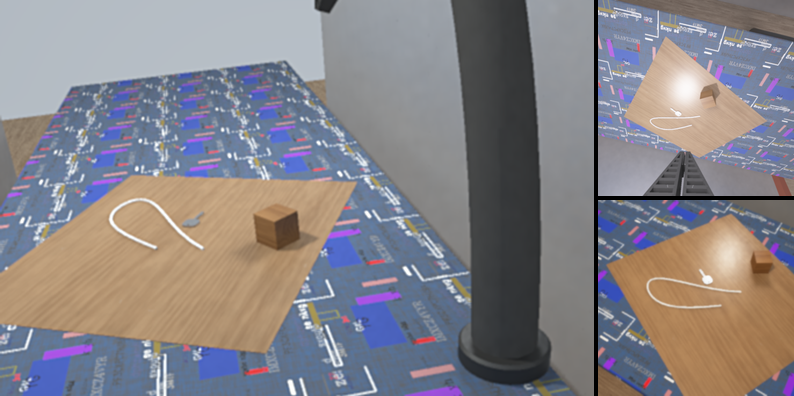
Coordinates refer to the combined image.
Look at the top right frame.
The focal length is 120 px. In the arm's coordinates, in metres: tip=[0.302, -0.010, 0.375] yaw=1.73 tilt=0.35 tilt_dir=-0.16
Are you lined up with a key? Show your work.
Key: at (677, 112)
Where the gripper would land: (702, 68)
Gap right in the image ≈ -0.098 m
Gap up in the image ≈ -0.199 m
Image right, in the arm's axes = (cos(yaw), sin(yaw)) = (cos(1.73), sin(1.73)) = (-0.159, 0.987)
Image up, in the arm's axes = (-sin(yaw), cos(yaw)) = (-0.987, -0.159)
Move = gap right · image right + gap up · image up = -0.098 · (-0.159, 0.987) + (-0.199) · (-0.987, -0.159) = (0.212, -0.065) m
Target = tip + move = (0.302, -0.010) + (0.212, -0.065) = (0.514, -0.075) m
Distance to move = √(0.212² + (-0.065)²) = 0.222 m
Lined up (within 0.02 m)? 0.222 ≥ 0.02, so no
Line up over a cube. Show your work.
Cube: at (707, 99)
Where the gripper would land: (702, 68)
Gap right in the image ≈ 0.027 m
Gap up in the image ≈ -0.088 m
Image right, in the arm's axes = (cos(yaw), sin(yaw)) = (cos(1.73), sin(1.73)) = (-0.159, 0.987)
Image up, in the arm's axes = (-sin(yaw), cos(yaw)) = (-0.987, -0.159)
Move = gap right · image right + gap up · image up = 0.027 · (-0.159, 0.987) + (-0.088) · (-0.987, -0.159) = (0.083, 0.041) m
Target = tip + move = (0.302, -0.010) + (0.083, 0.041) = (0.385, 0.031) m
Distance to move = √(0.083² + 0.041²) = 0.093 m
Lined up to begin with (within 0.02 m)? 0.093 ≥ 0.02, so no
